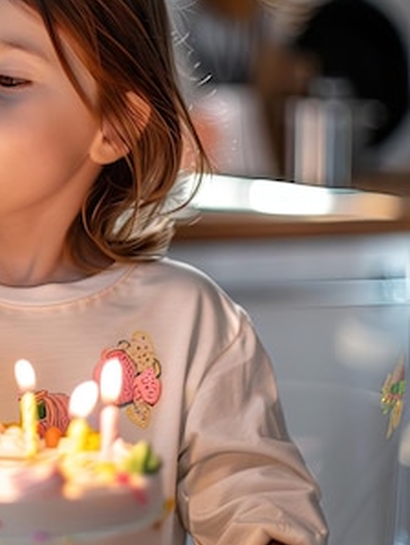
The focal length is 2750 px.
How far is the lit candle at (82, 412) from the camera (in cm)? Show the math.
Edge pixels: (88, 381), (71, 451)
Actual span: about 4.5 cm
Apparent span = sqrt((88 - 71)^2 + (451 - 381)^2) = 72 px
Distance = focal length * actual span / apparent span = 2750 * 4.5 / 72 = 171.9 cm
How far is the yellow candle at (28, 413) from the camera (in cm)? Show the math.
Edge pixels: (22, 359), (35, 453)
Actual span: about 6.0 cm
Apparent span = sqrt((35 - 22)^2 + (453 - 359)^2) = 95 px
Distance = focal length * actual span / apparent span = 2750 * 6.0 / 95 = 173.7 cm
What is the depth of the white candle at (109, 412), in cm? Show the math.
Edge pixels: (113, 357), (104, 455)
Actual span: about 6.0 cm
Apparent span = sqrt((113 - 104)^2 + (455 - 357)^2) = 98 px
Distance = focal length * actual span / apparent span = 2750 * 6.0 / 98 = 168.4 cm
